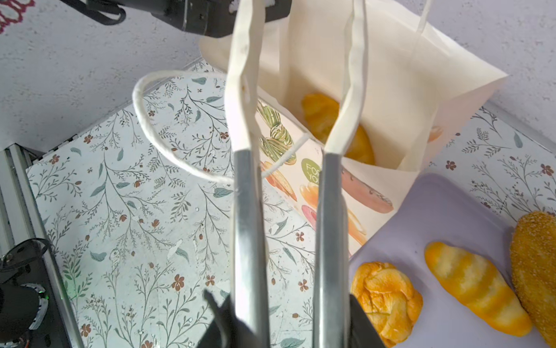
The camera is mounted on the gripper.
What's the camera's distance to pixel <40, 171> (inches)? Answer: 20.3
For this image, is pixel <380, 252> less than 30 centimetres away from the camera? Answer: Nope
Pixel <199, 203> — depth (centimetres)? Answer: 45.5
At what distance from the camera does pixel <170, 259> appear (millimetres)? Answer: 422
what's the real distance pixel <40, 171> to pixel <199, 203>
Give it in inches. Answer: 12.3
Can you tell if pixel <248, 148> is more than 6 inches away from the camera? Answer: Nope
